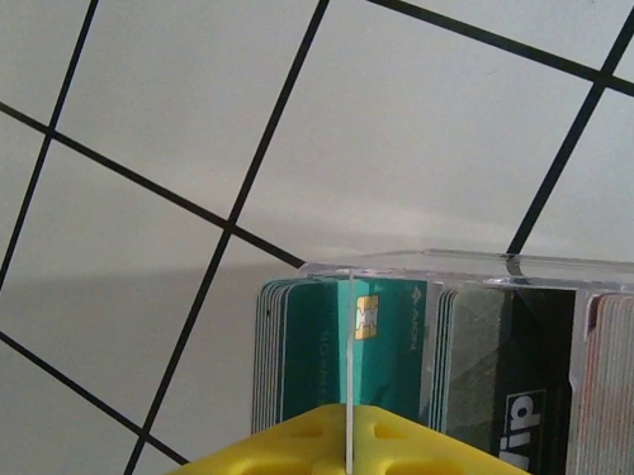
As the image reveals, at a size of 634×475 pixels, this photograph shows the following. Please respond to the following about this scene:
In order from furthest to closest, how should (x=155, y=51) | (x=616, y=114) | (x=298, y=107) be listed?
1. (x=155, y=51)
2. (x=298, y=107)
3. (x=616, y=114)

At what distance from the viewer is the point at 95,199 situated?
0.22 metres

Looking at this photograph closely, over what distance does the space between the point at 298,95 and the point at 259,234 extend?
0.06 meters

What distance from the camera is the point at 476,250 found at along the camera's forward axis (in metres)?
0.17

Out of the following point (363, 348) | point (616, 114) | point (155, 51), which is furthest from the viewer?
point (155, 51)

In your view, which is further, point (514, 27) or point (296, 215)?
point (296, 215)

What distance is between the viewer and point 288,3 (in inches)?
7.52

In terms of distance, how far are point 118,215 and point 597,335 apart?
0.613 ft

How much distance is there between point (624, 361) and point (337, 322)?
64 millimetres

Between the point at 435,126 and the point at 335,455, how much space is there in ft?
0.43

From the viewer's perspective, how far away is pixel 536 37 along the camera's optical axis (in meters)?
0.16

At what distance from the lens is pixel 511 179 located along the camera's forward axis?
16.6 cm

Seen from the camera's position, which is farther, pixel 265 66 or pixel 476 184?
pixel 265 66

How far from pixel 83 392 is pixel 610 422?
210mm

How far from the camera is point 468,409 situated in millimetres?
119

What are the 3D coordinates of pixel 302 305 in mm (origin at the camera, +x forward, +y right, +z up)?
(108, -3, -15)

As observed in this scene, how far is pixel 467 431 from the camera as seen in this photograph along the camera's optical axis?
0.391 feet

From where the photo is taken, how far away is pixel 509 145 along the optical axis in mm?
166

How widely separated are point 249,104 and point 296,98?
0.02 metres

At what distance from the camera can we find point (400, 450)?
7.3 centimetres

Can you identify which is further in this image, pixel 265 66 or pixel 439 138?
pixel 265 66

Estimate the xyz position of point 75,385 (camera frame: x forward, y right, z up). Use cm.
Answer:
(22.8, -10.9, -6.7)

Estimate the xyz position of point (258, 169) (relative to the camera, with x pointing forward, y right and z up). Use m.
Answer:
(0.197, -0.023, 0.026)
